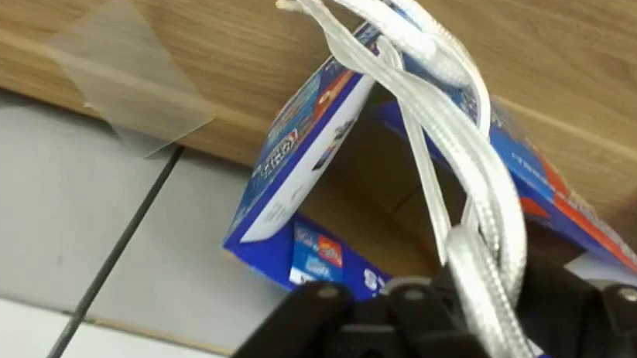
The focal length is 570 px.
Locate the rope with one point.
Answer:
[462,145]

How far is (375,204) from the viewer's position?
607mm

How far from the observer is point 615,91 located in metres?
0.540

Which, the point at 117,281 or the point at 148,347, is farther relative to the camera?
the point at 117,281

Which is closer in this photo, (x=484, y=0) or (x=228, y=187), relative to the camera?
(x=484, y=0)

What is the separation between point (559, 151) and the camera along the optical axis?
0.573 metres

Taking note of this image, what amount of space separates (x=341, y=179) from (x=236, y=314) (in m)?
0.198

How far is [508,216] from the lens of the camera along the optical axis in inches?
5.82

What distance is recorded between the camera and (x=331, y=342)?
10.9cm

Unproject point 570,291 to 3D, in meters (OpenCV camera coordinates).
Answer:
(0.058, 0.026, 0.125)

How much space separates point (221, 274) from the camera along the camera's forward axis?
1.570ft

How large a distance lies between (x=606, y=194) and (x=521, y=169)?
1.079 feet

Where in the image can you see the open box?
(275,153)

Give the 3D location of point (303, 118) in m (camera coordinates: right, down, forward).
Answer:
(-0.009, -0.039, 0.370)

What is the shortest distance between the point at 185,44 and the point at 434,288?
1.522 feet

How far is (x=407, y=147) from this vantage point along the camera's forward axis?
57.8cm

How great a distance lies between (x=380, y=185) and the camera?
60.0cm

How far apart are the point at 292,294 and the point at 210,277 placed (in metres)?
0.362

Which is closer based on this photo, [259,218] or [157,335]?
[259,218]
